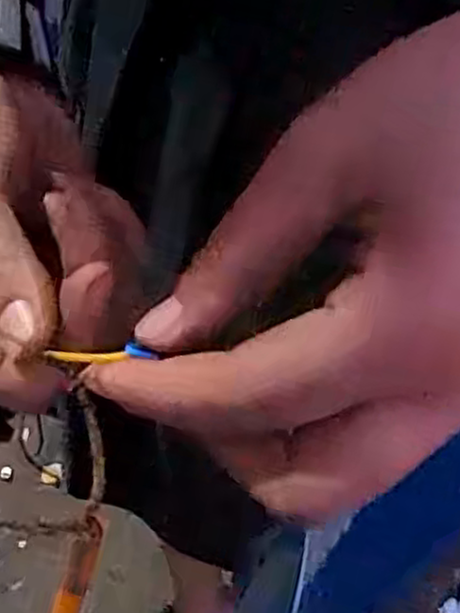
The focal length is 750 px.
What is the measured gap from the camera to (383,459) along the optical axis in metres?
0.160

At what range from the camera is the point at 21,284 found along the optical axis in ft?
0.617

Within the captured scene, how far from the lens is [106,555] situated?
1.116 m

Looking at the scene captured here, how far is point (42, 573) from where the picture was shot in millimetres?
1096

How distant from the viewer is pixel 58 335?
189 mm

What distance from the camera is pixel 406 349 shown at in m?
0.148

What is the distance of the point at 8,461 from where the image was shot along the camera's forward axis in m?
1.236

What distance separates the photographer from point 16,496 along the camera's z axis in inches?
46.91
